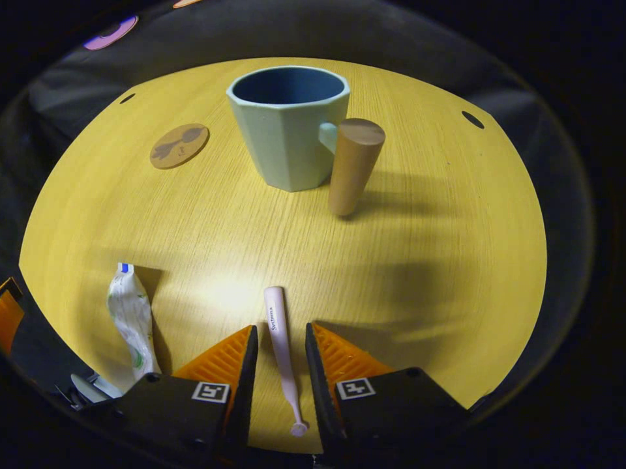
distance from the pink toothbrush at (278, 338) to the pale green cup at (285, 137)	0.153 m
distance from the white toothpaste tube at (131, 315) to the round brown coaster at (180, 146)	0.217 m
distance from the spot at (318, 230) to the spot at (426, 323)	0.132 m
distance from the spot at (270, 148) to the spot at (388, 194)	0.115 m
